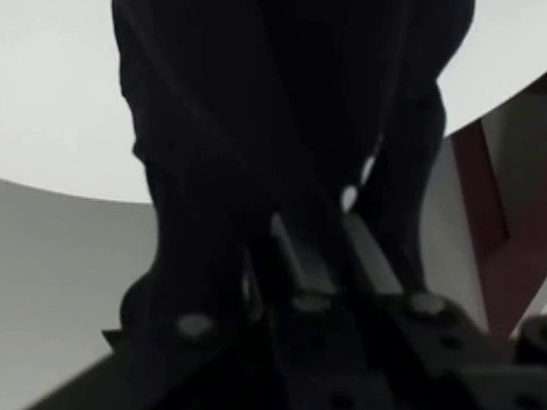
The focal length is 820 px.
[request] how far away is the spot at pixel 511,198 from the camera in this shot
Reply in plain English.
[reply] 128.5cm from the camera.
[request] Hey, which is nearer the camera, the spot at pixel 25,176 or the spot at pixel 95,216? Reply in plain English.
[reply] It looks like the spot at pixel 25,176 is nearer.
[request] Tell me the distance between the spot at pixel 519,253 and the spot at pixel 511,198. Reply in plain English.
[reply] Straight line: 15.0cm.
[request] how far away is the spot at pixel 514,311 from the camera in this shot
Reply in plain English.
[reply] Its depth is about 113.6cm.
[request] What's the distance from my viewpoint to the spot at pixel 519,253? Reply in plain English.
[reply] Roughly 115.9cm.
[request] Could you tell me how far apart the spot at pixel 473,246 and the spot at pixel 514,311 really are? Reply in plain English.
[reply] About 20.0cm, straight-line.
